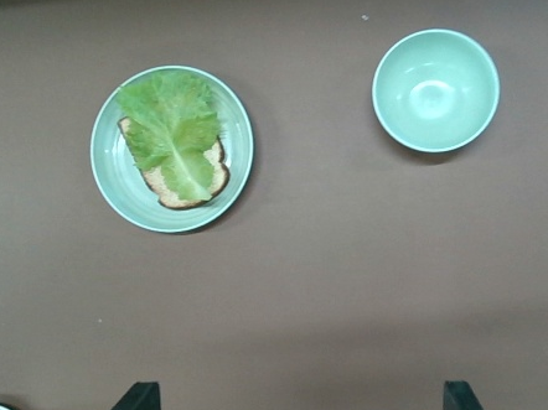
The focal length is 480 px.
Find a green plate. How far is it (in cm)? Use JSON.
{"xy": [119, 180], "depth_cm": 58.3}
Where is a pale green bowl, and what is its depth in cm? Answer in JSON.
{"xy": [435, 88], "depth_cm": 55.8}
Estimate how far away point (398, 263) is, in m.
0.567
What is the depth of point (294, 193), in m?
0.580
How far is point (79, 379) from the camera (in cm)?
59.5
